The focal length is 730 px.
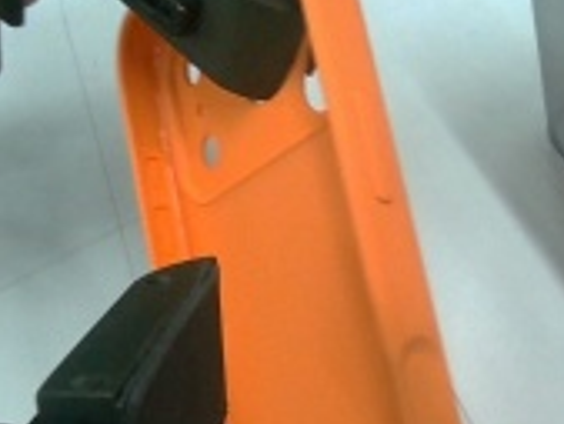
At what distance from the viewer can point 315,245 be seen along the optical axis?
0.140m

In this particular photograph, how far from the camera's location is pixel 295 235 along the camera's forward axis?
0.145 metres

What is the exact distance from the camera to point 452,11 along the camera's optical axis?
327mm

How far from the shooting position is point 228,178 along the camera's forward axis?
16.4cm

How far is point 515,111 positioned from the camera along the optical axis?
0.281 metres

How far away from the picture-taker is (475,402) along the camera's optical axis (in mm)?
220

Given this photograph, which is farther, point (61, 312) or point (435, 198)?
point (61, 312)

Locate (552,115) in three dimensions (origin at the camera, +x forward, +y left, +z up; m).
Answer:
(0.251, -0.096, 0.035)

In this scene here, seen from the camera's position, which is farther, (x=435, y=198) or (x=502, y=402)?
(x=435, y=198)

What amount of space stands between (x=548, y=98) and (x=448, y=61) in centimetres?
7.3

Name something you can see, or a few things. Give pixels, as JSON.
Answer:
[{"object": "case", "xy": [342, 288]}]

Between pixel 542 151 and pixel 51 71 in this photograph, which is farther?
pixel 51 71

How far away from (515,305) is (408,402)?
0.466ft

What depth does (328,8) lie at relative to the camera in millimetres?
116

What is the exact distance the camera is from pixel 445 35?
0.320 m

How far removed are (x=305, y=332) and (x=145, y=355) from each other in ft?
0.241

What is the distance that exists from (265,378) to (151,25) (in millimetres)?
75

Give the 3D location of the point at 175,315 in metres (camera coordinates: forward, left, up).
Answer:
(0.082, 0.012, -0.012)
